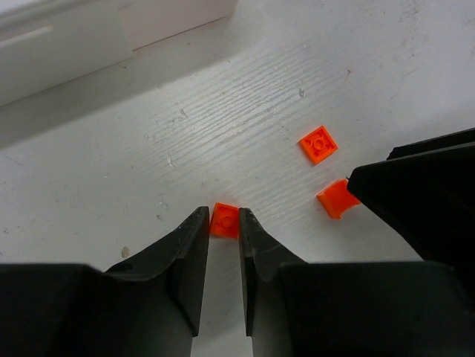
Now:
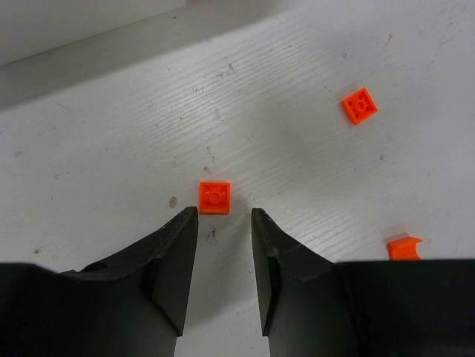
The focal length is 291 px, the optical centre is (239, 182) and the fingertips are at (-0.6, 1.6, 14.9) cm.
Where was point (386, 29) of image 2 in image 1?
[344, 64]
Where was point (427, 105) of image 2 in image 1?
[392, 139]
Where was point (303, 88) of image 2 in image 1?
[258, 129]
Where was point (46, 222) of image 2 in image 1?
out of view
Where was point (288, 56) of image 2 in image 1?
[241, 97]
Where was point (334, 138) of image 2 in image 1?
[294, 178]
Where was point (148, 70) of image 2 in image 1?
[108, 116]
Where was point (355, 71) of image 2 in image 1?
[313, 109]
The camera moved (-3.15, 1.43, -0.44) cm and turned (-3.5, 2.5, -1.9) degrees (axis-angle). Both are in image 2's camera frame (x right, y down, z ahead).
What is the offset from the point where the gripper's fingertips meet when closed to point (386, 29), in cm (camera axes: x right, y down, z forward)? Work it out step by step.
Match in image 1: (344, 64)
Lens distortion: small
With the camera's turn undone = (344, 64) rotated by (3.5, -2.5, 1.9) degrees = (337, 48)
Parallax in x = 337 − 386 = -49 px
Pixels from centre = 337 − 239 = 98 px
Depth = (focal length × move right − pixels from centre × move ahead) / parallax = (291 × (-3.15) − 98 × (-0.44)) / (-49) = (-916.65 − (-43.12)) / (-49) = -873.53 / (-49) = 17.8 cm
Right of the camera ≈ 9.1 cm
Down from the camera ≈ -9.5 cm
From the fingertips = (right, down, depth) − fingertips = (9.1, -9.5, 17.8) − (-0.6, 1.6, 14.9) = (9.7, -11.1, 2.9) cm
Between the fingers? no
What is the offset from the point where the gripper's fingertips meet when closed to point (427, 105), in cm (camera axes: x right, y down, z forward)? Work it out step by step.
Match in image 1: (392, 139)
Lens distortion: small
With the camera's turn undone = (392, 139) rotated by (3.5, -2.5, 1.9) degrees = (379, 127)
Parallax in x = 379 − 427 = -48 px
Pixels from centre = 379 − 239 = 140 px
Depth = (focal length × move right − pixels from centre × move ahead) / parallax = (291 × (-3.15) − 140 × (-0.44)) / (-48) = (-916.65 − (-61.6)) / (-48) = -855.05 / (-48) = 17.8 cm
Right of the camera ≈ 11.7 cm
Down from the camera ≈ -4.8 cm
From the fingertips = (right, down, depth) − fingertips = (11.7, -4.8, 17.8) − (-0.6, 1.6, 14.9) = (12.3, -6.4, 2.9) cm
Between the fingers? no
